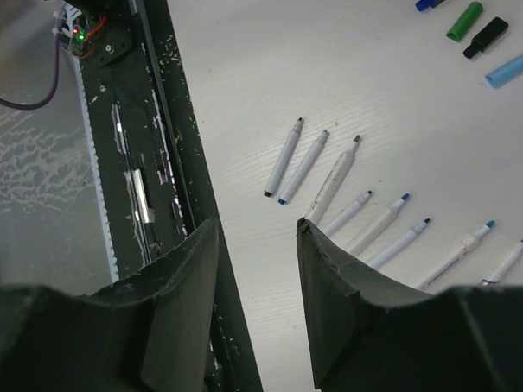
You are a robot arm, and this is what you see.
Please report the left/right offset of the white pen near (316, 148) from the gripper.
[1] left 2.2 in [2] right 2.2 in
2
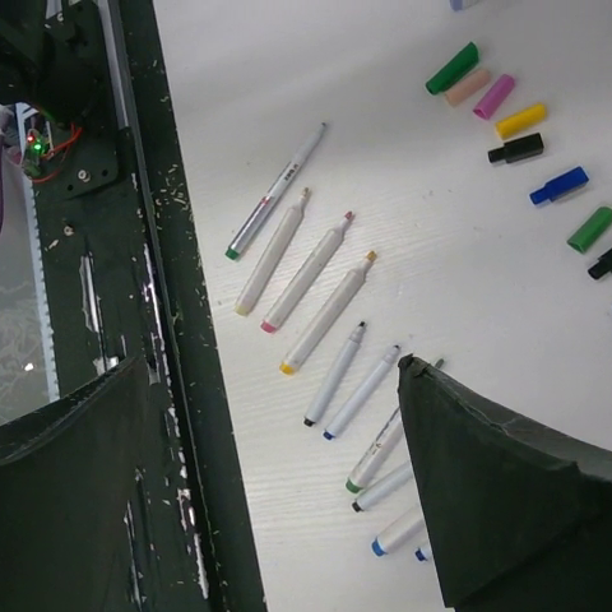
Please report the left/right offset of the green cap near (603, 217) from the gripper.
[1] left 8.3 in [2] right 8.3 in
2
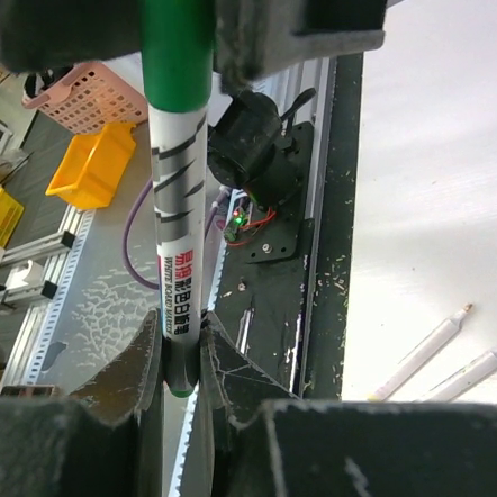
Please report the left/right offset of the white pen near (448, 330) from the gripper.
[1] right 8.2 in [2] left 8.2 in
1
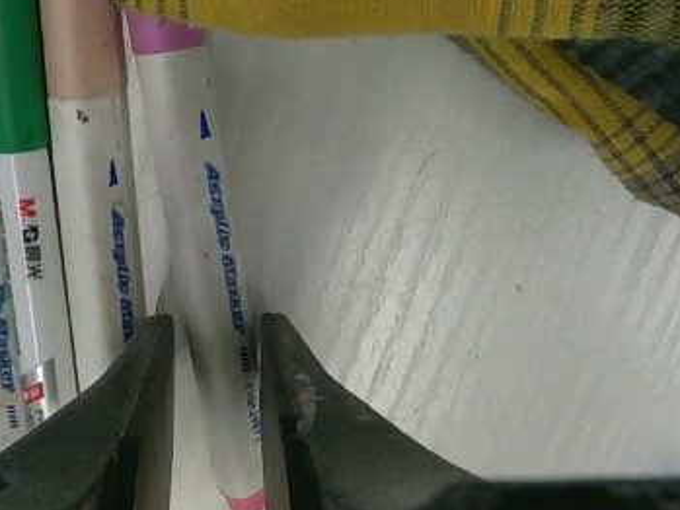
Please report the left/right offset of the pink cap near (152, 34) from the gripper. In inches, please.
left 0.4 in
